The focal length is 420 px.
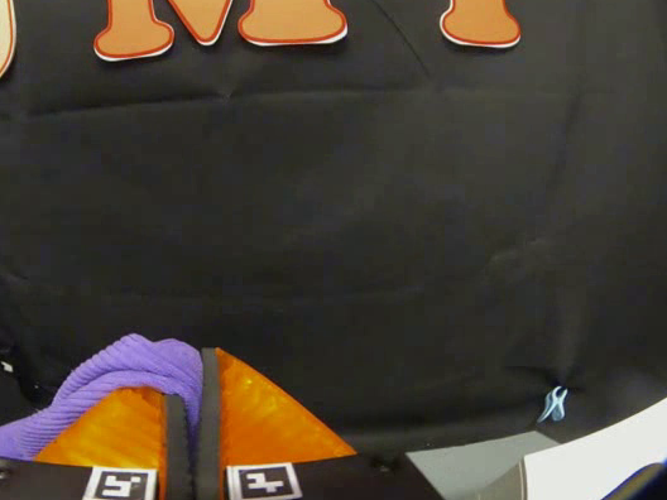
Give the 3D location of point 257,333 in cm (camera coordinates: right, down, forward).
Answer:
(-13.4, 18.1, 74.2)

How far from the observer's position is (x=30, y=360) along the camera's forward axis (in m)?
0.847

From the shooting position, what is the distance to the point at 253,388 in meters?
0.122

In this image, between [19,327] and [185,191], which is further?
[19,327]

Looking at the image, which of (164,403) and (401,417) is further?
(401,417)

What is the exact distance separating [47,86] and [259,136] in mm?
342

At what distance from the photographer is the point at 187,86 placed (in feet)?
1.603

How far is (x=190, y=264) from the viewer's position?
2.093 feet

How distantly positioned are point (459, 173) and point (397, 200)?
0.118 metres

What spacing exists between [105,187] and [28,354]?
69.1 centimetres

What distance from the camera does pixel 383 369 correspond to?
0.857 metres

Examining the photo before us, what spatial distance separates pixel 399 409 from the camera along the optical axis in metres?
0.980

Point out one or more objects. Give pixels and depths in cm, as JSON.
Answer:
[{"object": "black cloth wall", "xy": [334, 212], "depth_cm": 63.0}]

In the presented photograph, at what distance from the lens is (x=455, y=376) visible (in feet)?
3.024

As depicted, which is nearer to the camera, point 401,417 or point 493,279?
point 493,279

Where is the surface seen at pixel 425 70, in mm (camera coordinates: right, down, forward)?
(159, -289, 550)

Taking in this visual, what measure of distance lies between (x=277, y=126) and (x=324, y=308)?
14.50 inches

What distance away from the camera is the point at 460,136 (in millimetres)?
608
